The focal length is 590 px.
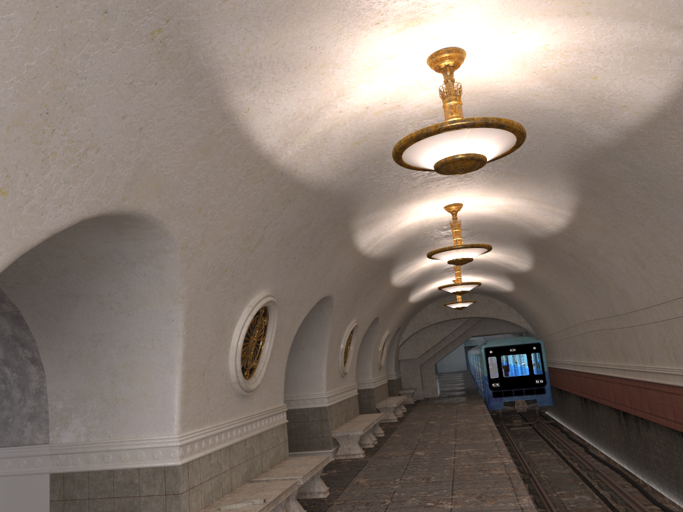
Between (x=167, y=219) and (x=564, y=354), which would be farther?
(x=564, y=354)

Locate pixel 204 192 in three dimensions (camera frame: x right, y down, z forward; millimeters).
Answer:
(-1066, -495, 4598)

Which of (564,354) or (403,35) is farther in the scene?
(564,354)

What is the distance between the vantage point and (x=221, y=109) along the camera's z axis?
401 cm

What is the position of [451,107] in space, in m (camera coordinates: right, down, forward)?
(0.84, -1.14, 4.51)

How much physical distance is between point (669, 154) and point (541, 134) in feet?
4.06

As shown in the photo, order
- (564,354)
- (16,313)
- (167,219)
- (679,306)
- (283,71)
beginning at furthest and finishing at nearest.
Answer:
(564,354) > (679,306) > (16,313) > (167,219) > (283,71)

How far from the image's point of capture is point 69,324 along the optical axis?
5357mm

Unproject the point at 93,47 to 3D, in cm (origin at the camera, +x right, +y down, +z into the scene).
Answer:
(-121, -102, 288)

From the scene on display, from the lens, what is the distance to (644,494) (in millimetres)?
10307

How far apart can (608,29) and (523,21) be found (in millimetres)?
575

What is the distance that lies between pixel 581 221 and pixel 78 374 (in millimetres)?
6834

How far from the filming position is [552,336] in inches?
737

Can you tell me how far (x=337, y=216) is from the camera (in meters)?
7.42

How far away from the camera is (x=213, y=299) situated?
5.69m

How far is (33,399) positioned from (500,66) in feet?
17.0

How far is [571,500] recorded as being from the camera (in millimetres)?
11002

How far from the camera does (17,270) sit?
4957mm

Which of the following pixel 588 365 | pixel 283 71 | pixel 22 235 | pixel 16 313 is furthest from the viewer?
pixel 588 365

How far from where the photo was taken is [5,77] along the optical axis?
2616 millimetres

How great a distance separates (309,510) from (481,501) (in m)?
2.08

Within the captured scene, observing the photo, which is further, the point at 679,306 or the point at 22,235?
the point at 679,306

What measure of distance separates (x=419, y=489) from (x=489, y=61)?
18.4 feet
